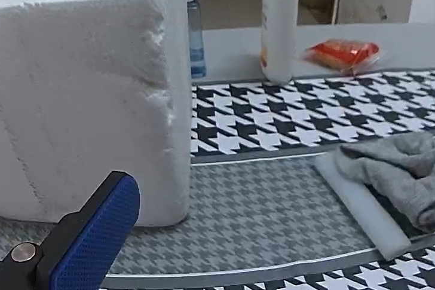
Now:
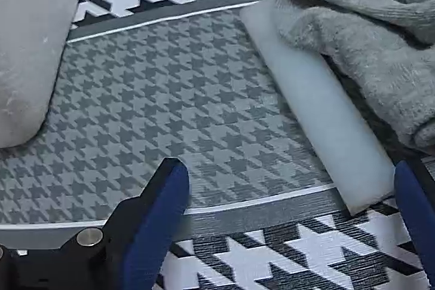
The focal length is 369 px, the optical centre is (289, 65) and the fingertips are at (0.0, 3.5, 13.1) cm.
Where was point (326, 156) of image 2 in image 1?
[371, 234]
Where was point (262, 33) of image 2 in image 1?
[328, 172]
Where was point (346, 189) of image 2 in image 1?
[383, 249]
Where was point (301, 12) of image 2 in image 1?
[354, 161]
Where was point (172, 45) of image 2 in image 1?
[270, 175]
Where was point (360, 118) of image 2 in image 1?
[389, 216]
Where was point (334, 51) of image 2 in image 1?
[375, 181]
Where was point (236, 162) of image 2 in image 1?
[323, 238]
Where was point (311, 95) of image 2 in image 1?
[361, 205]
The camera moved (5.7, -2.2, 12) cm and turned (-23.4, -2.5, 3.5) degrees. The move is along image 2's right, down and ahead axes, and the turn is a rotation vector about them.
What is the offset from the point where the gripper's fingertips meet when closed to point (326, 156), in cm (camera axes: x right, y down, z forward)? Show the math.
Same point in image 1: (371, 234)
Lens distortion: too large to triangulate
Depth ≈ 12.8 cm
Right of the camera = (x - centre x) * depth / focal length = (326 - 289) * 12.8 / 369 = 1.3 cm
Down from the camera = (y - centre y) * depth / focal length = (156 - 65) * 12.8 / 369 = 3.2 cm
Offset = (right, down, depth) - fingertips = (1.3, 3.2, 12.8) - (0.0, 3.5, 13.1) = (1.3, -0.3, -0.3) cm
Between the fingers? yes
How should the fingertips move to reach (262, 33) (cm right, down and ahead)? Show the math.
Same point in image 1: (328, 172)
Lens distortion: small
With the camera's turn undone = (328, 172) rotated by (23.4, 2.5, -3.5) degrees = (345, 15)
Shift in x = 345 - 262 = 83 px
Pixels from centre = 345 - 289 = 56 px
Depth = (focal length * move right - pixels from centre * move ahead) / shift = (369 * 5.7 - 56 * 12) / 83 = (2103.3 - 672) / 83 = 1431.3 / 83 = 17.2 cm
Right of the camera = (x - centre x) * depth / focal length = (262 - 289) * 17.2 / 369 = -1.3 cm
Down from the camera = (y - centre y) * depth / focal length = (33 - 65) * 17.2 / 369 = -1.5 cm
Offset = (right, down, depth) - fingertips = (-1.3, -1.5, 17.2) - (0.0, 3.5, 13.1) = (-1.3, -5.0, 4.1) cm
Between the fingers? no
